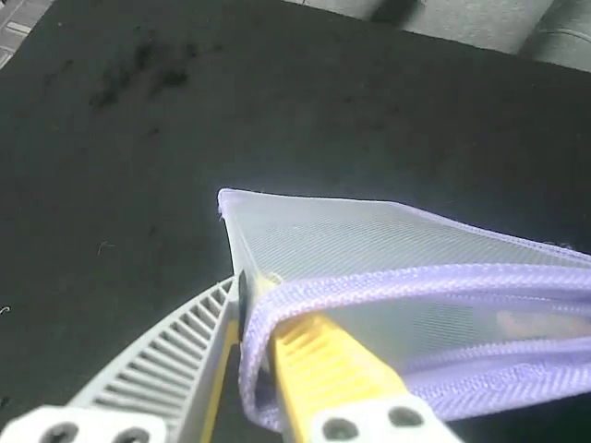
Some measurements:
Please tell me the depth of the point at (286, 38) as seen from the camera. No need to be exact. Reply in plain English. Somewhere near 41cm.
What's the depth to the point at (140, 284)? No need to be exact. Reply in plain English. Around 32cm.
What depth does the camera see the point at (17, 364) at? No need to be exact. Reply in plain English. Somewhere near 31cm.
The point at (288, 345) vs the point at (458, 116): is the first one nearer the camera? (Y/N) Y
Calculate the distance from the point at (580, 197) to the point at (288, 345). No need to be exact. Reply in plain English. I'd say 30cm.
Please give distance of the point at (458, 116) from the point at (198, 169). No need to be exact. Reply in plain English. Just about 22cm.
Give me the depth of the point at (580, 197). No need to be exact. Reply in plain English. I'd estimate 31cm.
